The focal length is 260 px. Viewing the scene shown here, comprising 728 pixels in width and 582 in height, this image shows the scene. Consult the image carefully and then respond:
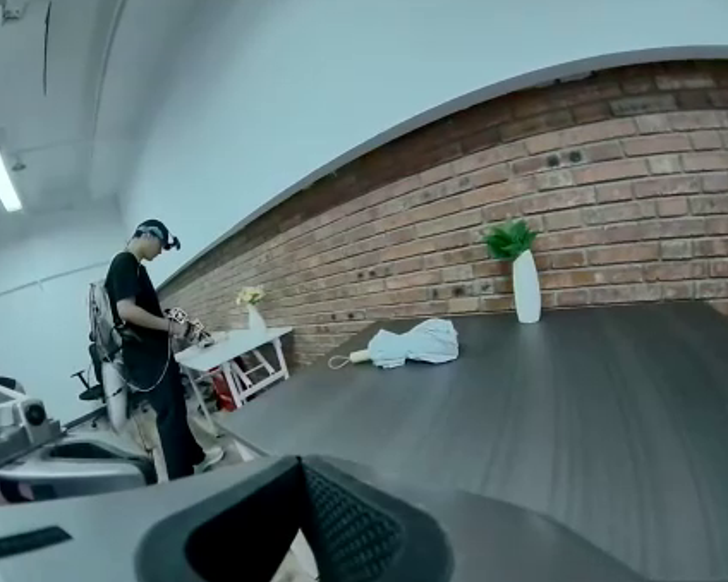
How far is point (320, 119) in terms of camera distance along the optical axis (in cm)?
94.0

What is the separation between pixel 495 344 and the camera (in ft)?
2.183

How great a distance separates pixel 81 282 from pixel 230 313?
2734 mm

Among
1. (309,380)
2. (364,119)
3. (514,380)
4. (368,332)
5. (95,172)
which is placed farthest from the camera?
(95,172)

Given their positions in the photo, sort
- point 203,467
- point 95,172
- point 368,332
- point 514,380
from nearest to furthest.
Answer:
point 514,380
point 368,332
point 203,467
point 95,172

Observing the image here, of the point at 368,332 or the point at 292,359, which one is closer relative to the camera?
the point at 368,332

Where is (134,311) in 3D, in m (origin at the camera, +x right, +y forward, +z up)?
(-1.040, 0.899, -0.062)

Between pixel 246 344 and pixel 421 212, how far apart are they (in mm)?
1103

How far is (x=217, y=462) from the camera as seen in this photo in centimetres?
124.8

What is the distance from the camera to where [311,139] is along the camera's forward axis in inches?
38.64

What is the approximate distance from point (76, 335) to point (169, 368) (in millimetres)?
2928

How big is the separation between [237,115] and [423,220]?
1.103 m

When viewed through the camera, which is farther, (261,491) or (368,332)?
(368,332)

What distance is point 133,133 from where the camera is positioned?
6.429ft

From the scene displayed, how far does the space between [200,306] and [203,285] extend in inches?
11.75

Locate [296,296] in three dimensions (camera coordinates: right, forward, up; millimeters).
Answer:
(-378, 1429, -24)

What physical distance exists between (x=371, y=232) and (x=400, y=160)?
30.2 centimetres

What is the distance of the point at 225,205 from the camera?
138.3 centimetres

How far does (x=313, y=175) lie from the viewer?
3.462ft

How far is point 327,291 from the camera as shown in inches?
50.99

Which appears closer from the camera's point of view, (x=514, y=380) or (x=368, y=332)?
(x=514, y=380)

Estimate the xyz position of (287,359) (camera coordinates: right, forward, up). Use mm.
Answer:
(-496, 1613, -451)

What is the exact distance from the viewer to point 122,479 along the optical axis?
0.281ft
